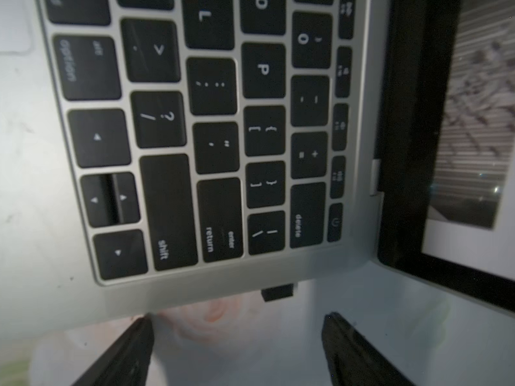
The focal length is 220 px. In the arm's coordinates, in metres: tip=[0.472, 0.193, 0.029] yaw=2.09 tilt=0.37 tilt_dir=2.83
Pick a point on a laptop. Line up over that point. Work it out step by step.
Laptop: at (19, 166)
Where the gripper would land: (226, 305)
Error right in the picture: about -0.070 m
Error up in the picture: about 0.063 m
Picture right, in the arm's axes = (cos(yaw), sin(yaw)) = (cos(2.09), sin(2.09)) = (-0.496, 0.868)
Picture up, in the arm's axes = (-sin(yaw), cos(yaw)) = (-0.868, -0.496)
Move = error right * picture right + error up * picture up = -0.070 * (-0.496, 0.868) + 0.063 * (-0.868, -0.496) = (-0.020, -0.092) m
Goal = tip + move = (0.472, 0.193) + (-0.020, -0.092) = (0.452, 0.101) m
Length of the move = sqrt((-0.020)^2 + (-0.092)^2) = 0.094 m
Lined up already (within 0.02 m)? 0.094 >= 0.02, so no
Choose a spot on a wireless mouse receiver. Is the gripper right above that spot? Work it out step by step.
Wireless mouse receiver: at (278, 291)
Where the gripper would land: (226, 305)
Error right in the picture: about 0.025 m
Error up in the picture: about 0.004 m
Picture right, in the arm's axes = (cos(yaw), sin(yaw)) = (cos(2.09), sin(2.09)) = (-0.496, 0.868)
Picture up, in the arm's axes = (-sin(yaw), cos(yaw)) = (-0.868, -0.496)
Move = error right * picture right + error up * picture up = 0.025 * (-0.496, 0.868) + 0.004 * (-0.868, -0.496) = (-0.016, 0.020) m
Goal = tip + move = (0.472, 0.193) + (-0.016, 0.020) = (0.456, 0.213) m
Length of the move = sqrt((-0.016)^2 + 0.020^2) = 0.026 m
Lined up (within 0.02 m)? 0.026 >= 0.02, so no
